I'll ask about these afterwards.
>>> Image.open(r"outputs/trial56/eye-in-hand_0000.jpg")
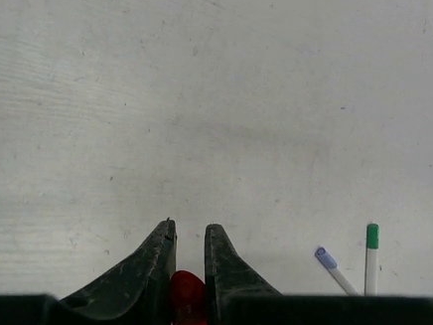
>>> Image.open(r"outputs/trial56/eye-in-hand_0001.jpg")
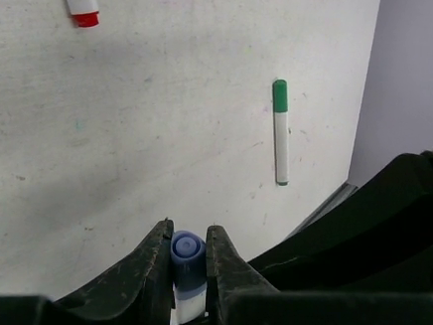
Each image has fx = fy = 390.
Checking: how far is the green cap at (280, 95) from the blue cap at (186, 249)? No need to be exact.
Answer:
279 millimetres
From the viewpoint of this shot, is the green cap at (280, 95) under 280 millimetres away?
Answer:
no
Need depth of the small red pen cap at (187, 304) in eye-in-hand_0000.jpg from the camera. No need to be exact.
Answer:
120 millimetres
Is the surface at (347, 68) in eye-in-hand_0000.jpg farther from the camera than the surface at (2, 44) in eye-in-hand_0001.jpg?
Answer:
yes
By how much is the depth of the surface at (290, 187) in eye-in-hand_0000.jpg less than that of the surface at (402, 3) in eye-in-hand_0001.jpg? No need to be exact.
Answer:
222 millimetres
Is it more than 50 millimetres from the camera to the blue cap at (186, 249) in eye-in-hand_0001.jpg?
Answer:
yes
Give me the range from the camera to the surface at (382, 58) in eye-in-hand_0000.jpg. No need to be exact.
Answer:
460 millimetres
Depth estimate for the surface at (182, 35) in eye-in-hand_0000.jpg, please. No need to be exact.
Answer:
303 millimetres
